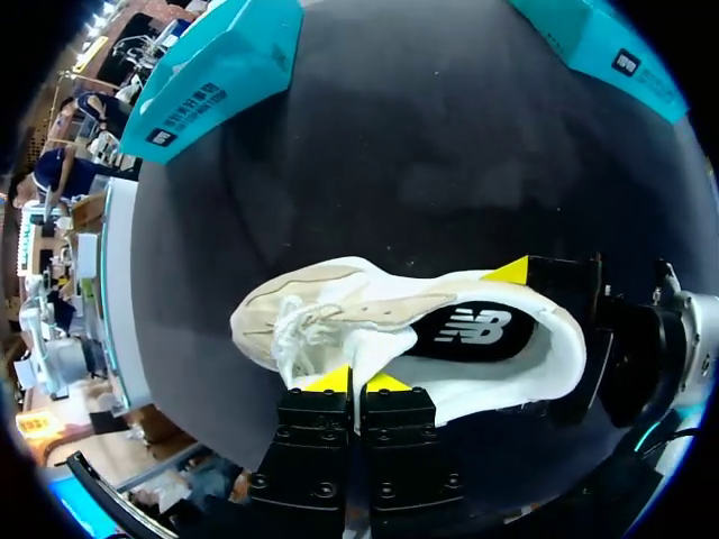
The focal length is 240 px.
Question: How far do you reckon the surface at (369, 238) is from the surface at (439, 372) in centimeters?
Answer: 13.5 centimeters.

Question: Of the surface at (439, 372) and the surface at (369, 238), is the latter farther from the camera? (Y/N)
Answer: Y.

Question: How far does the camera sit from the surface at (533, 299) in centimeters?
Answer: 9.8 centimeters.

